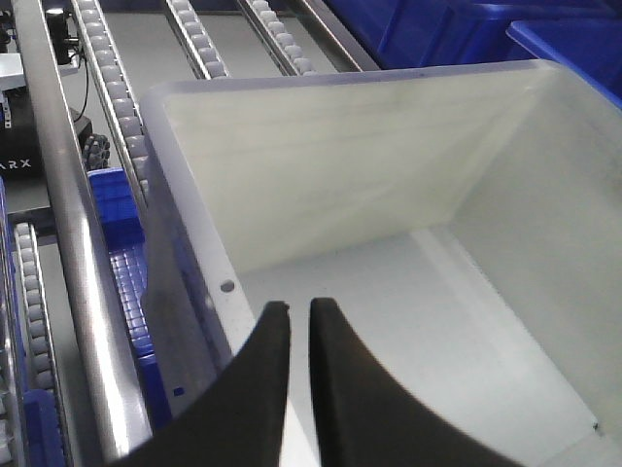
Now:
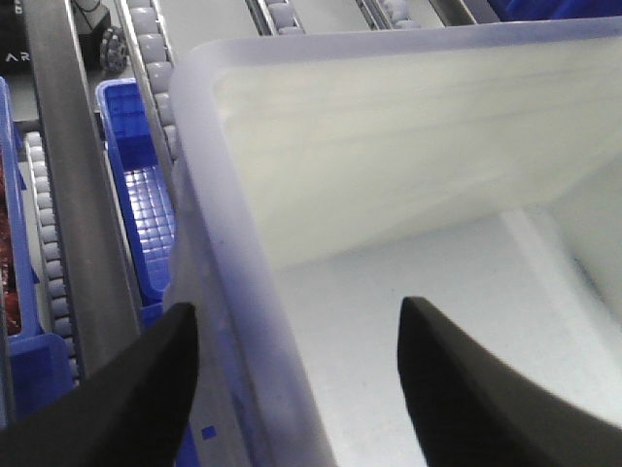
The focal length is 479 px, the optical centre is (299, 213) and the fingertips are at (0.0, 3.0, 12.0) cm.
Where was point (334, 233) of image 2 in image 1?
[272, 237]
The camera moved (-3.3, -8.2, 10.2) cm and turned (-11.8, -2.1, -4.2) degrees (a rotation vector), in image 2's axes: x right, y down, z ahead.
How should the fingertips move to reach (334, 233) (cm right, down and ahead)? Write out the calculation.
Same point in image 1: (272, 237)
Lens distortion: small
Without the rotation = (272, 237) rotated by (11.8, 2.1, 4.2) degrees = (291, 136)
Parallax in y = 136 − 233 = -97 px
Pixels from centre = 136 − 213 = -77 px
Depth = (focal length × move down − pixels from centre × move ahead) / parallax = (479 × (-8.2) − (-77) × 10.2) / (-97) = (-3927.8 − (-785.4)) / (-97) = -3142.4 / (-97) = 32.4 cm
Right of the camera = (x − centre x) × depth / focal length = (334 − 299) × 32.4 / 479 = 2.4 cm
Down from the camera = (y − centre y) × depth / focal length = (233 − 213) × 32.4 / 479 = 1.4 cm
Offset = (right, down, depth) − fingertips = (2.4, 1.4, 32.4) − (0.0, 3.0, 12.0) = (2.4, -1.6, 20.4) cm
Would the fingertips close on that exact spot? no
